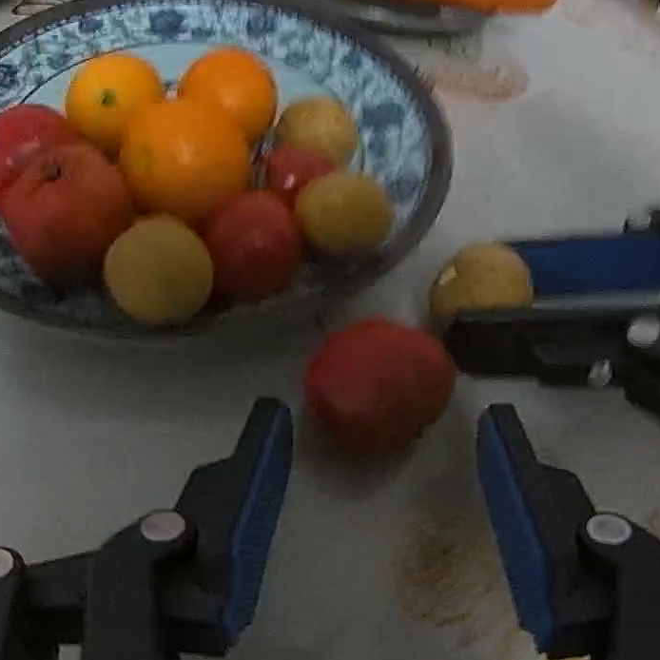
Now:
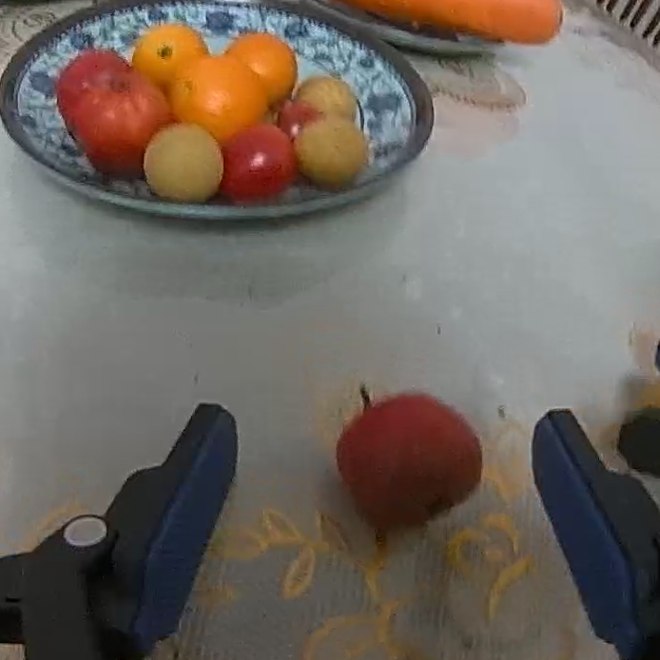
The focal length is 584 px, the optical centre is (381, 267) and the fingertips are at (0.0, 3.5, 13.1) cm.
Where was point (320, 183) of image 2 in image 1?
[332, 259]
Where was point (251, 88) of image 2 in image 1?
[224, 133]
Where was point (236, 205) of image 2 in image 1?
[231, 314]
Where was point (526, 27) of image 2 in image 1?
out of view
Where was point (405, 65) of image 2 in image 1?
[400, 62]
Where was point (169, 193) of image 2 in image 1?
[145, 317]
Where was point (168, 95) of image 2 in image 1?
[122, 168]
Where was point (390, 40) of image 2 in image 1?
[369, 23]
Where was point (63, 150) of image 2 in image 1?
out of view
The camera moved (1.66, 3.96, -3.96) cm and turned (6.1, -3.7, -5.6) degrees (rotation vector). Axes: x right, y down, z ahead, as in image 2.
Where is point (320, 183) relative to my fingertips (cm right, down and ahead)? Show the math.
Match in image 1: (332, 259)
Lens distortion: small
Corrected for the turn = (332, 259) rotated by (-6.1, 3.7, 5.6) degrees = (368, 318)
Parallax in y = 318 − 183 = 135 px
Pixels from centre = 318 − 267 = 51 px
Depth = (focal length × move down − pixels from centre × move ahead) ÷ parallax = (584 × 3.96 − 51 × (-3.96)) ÷ 135 = (2312.64 − (-201.96)) ÷ 135 = 2514.6 ÷ 135 = 18.6 cm
Right of the camera = (x − centre x) × depth ÷ focal length = (320 − 381) × 18.6 ÷ 584 = -1.9 cm
Down from the camera = (y − centre y) × depth ÷ focal length = (183 − 267) × 18.6 ÷ 584 = -2.7 cm
Offset = (right, down, depth) − fingertips = (-1.9, -2.7, 18.6) − (0.0, 3.5, 13.1) = (-1.9, -6.2, 5.5) cm
Between the fingers? no
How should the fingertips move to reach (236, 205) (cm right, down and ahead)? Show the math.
Match in image 1: (231, 314)
Lens distortion: small
Corrected for the turn = (231, 314) rotated by (-6.1, 3.7, 5.6) degrees = (262, 363)
Parallax in y = 363 − 205 = 158 px
Pixels from centre = 363 − 267 = 96 px
Depth = (focal length × move down − pixels from centre × move ahead) ÷ parallax = (584 × 3.96 − 96 × (-3.96)) ÷ 158 = (2312.64 − (-380.16)) ÷ 158 = 2692.8 ÷ 158 = 17.0 cm
Right of the camera = (x − centre x) × depth ÷ focal length = (236 − 381) × 17.0 ÷ 584 = -4.2 cm
Down from the camera = (y − centre y) × depth ÷ focal length = (205 − 267) × 17.0 ÷ 584 = -1.8 cm
Offset = (right, down, depth) − fingertips = (-4.2, -1.8, 17.0) − (0.0, 3.5, 13.1) = (-4.2, -5.3, 3.9) cm
Between the fingers? no
